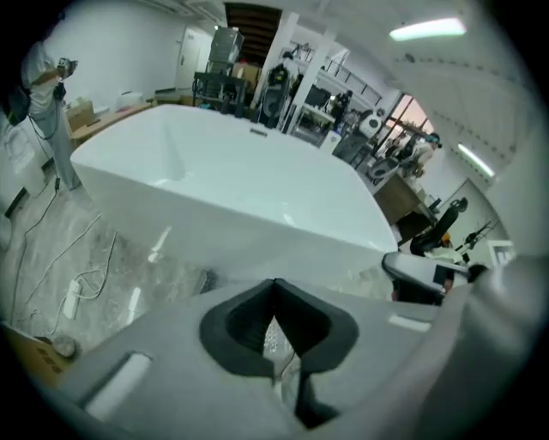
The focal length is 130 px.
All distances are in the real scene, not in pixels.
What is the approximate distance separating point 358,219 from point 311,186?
0.405 metres

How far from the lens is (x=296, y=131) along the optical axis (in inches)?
97.41

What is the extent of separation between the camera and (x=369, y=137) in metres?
1.864

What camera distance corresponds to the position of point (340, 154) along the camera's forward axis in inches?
98.86

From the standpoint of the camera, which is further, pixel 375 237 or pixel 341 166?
pixel 341 166

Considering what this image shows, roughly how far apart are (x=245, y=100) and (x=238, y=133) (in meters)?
2.497

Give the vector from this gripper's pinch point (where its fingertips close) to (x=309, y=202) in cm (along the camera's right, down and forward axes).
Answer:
(26.4, -16.2, 87.4)

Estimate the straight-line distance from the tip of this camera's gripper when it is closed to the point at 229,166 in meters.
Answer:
0.857

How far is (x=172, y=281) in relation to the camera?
549 millimetres

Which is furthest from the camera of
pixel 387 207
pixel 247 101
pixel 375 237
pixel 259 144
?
pixel 247 101

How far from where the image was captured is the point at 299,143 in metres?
0.753

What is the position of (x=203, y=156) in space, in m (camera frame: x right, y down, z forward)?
(-0.471, -0.398, 0.758)

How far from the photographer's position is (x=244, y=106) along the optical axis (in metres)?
2.238

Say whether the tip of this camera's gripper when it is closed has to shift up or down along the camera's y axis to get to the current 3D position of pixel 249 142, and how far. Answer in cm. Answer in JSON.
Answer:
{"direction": "up", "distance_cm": 51.3}

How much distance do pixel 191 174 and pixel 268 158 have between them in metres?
0.564

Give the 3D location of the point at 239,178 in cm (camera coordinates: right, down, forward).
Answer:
(-23.9, -26.3, 86.0)

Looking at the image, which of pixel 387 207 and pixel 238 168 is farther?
pixel 387 207

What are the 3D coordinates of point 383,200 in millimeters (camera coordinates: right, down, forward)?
(1210, -174, 1187)

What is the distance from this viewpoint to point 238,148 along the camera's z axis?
747 mm

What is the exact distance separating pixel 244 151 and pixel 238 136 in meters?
0.103

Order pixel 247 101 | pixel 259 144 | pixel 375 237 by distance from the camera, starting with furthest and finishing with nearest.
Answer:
1. pixel 247 101
2. pixel 259 144
3. pixel 375 237

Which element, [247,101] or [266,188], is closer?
[266,188]

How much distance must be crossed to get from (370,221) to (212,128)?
1.058 m

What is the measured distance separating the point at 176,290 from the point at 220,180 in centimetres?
73.4

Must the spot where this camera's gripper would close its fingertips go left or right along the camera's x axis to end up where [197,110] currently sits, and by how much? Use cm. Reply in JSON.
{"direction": "left", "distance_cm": 48.2}

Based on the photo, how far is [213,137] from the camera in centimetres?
69.1

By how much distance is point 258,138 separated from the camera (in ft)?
2.373
